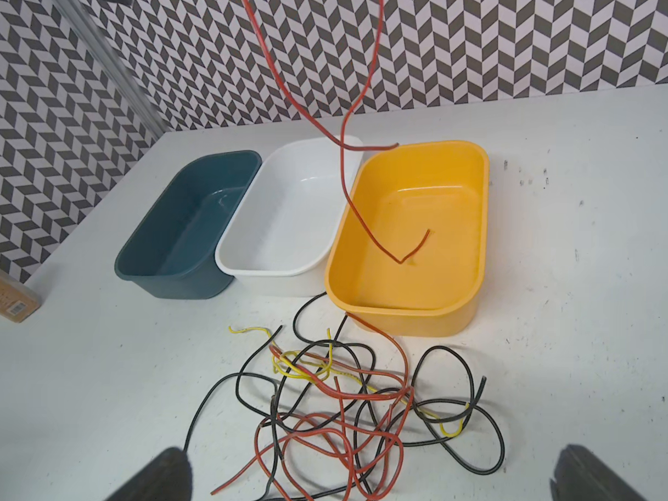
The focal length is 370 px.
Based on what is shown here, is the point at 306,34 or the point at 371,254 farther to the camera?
the point at 306,34

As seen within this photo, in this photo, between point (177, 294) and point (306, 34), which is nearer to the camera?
point (177, 294)

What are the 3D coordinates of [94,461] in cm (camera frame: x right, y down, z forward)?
(-28.9, 24.0, 45.8)

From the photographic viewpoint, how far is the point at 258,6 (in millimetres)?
658

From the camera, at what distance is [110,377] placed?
1.751 ft

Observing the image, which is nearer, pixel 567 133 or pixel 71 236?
pixel 567 133

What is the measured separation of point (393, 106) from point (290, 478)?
1.934ft

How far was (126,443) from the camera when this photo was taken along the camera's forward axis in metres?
0.457

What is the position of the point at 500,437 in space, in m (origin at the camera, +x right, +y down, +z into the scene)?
(0.139, 0.146, 0.297)

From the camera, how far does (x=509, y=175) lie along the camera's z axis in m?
0.485

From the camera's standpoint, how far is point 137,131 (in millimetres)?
931

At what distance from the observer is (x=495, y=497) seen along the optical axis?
0.275 meters

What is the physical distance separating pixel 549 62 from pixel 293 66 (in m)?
0.441

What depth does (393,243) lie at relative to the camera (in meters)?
0.489

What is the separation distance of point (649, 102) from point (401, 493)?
558 mm

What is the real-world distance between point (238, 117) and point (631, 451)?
85.1cm

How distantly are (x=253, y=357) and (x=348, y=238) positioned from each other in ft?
0.609

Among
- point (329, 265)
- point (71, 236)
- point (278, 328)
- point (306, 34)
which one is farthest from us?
point (71, 236)

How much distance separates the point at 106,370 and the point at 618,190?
2.313 ft

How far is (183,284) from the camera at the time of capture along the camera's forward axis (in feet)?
1.712

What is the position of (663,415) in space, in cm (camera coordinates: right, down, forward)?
(24.8, 11.6, 26.0)

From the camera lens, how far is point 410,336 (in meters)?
0.395

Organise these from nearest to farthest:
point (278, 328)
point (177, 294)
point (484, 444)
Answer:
point (484, 444)
point (278, 328)
point (177, 294)
